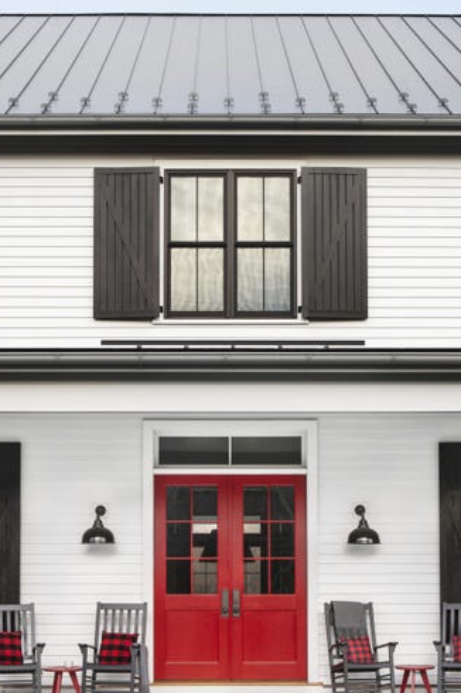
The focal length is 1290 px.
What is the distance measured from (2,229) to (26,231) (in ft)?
0.74

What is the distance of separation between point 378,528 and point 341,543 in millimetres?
409

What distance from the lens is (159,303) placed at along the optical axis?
11905 mm

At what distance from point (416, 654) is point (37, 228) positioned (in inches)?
223

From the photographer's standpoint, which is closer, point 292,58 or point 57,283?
point 57,283

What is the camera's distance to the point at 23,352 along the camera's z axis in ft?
36.3

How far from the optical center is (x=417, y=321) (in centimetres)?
1200

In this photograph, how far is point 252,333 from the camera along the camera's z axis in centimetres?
1195

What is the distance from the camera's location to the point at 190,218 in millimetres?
12123

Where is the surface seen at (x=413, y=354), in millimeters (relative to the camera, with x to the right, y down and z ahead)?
(1574, 67, 11089)

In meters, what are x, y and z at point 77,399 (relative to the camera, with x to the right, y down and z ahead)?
(-1.32, 0.46, 11.12)

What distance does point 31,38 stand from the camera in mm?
15514

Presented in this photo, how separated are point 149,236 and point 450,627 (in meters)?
4.93

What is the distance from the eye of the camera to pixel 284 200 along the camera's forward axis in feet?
39.9

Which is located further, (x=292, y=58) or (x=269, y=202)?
(x=292, y=58)

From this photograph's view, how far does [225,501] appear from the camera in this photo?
526 inches

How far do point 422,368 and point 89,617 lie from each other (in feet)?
14.6

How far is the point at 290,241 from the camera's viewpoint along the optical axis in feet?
39.7

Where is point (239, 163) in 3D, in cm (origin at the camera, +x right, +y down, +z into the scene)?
(9, -172, 1216)

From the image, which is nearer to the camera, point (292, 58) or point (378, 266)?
point (378, 266)

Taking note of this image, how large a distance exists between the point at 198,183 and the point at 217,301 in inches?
45.0
